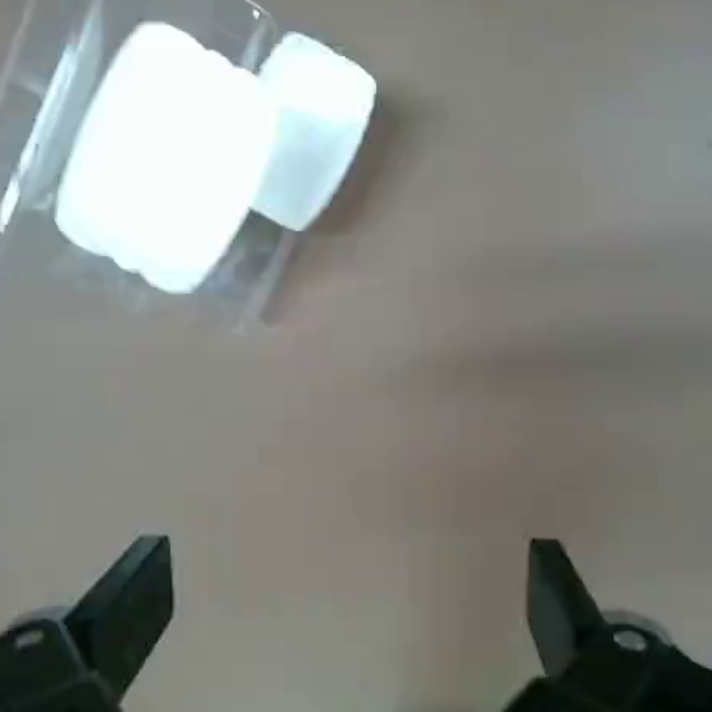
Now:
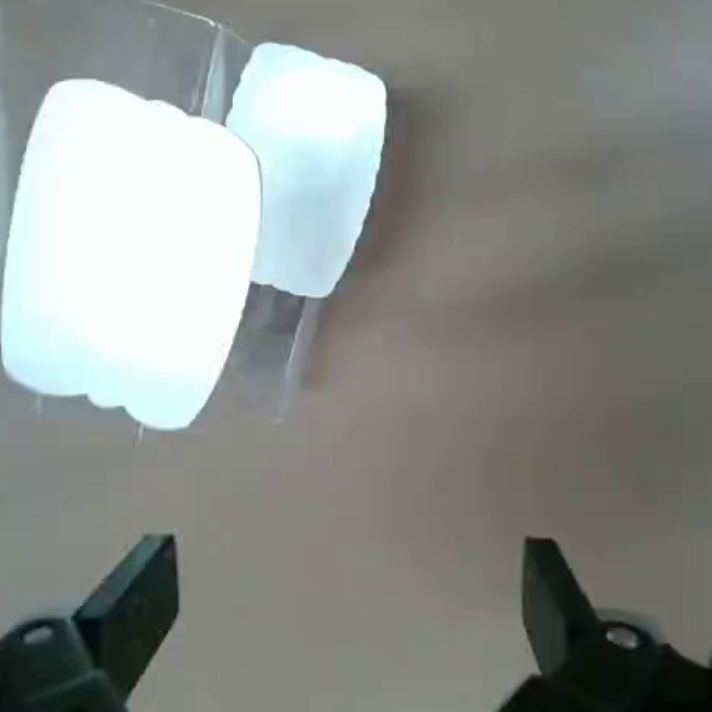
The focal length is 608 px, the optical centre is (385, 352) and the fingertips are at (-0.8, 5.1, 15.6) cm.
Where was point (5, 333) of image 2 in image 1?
[62, 191]
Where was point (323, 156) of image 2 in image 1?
[316, 127]
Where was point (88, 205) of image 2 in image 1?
[148, 114]
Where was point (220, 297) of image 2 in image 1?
[226, 200]
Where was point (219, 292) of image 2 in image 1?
[226, 197]
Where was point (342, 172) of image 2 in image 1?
[329, 140]
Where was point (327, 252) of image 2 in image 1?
[308, 195]
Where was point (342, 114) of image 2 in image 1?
[337, 98]
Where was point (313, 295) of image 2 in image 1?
[290, 227]
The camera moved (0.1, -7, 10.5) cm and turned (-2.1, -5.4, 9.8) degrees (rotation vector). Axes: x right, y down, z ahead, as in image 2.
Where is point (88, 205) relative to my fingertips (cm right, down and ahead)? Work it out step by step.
In image 1: (148, 114)
Lens distortion: small
With the camera's turn undone = (148, 114) rotated by (2.1, 5.4, -9.8) degrees = (171, 135)
Parallax in x = 171 - 88 = 83 px
Pixels from centre = 171 - 385 = -214 px
Depth = (focal length * move right - pixels from centre * move ahead) / parallax = (608 * 0.1 - (-214) * 10.5) / 83 = (60.8 - (-2247)) / 83 = 2307.8 / 83 = 27.8 cm
Right of the camera = (x - centre x) * depth / focal length = (88 - 385) * 27.8 / 608 = -13.6 cm
Down from the camera = (y - centre y) * depth / focal length = (205 - 352) * 27.8 / 608 = -6.7 cm
Offset = (right, down, depth) - fingertips = (-13.6, -6.7, 27.8) - (-0.8, 5.1, 15.6) = (-12.8, -11.8, 12.2) cm
Is that point where the fingertips would close? no
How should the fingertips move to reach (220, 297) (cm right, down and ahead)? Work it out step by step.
In image 1: (226, 200)
Lens distortion: small
With the camera's turn undone = (226, 200) rotated by (2.1, 5.4, -9.8) degrees = (260, 204)
Parallax in y = 204 - 297 = -93 px
Pixels from centre = 204 - 352 = -148 px
Depth = (focal length * move down - pixels from centre * move ahead) / parallax = (608 * (-7) - (-148) * 10.5) / (-93) = (-4256 - (-1554)) / (-93) = -2702 / (-93) = 29.1 cm
Right of the camera = (x - centre x) * depth / focal length = (220 - 385) * 29.1 / 608 = -7.9 cm
Down from the camera = (y - centre y) * depth / focal length = (297 - 352) * 29.1 / 608 = -2.6 cm
Offset = (right, down, depth) - fingertips = (-7.9, -2.6, 29.1) - (-0.8, 5.1, 15.6) = (-7.1, -7.7, 13.5) cm
Is that point where the fingertips would close? no
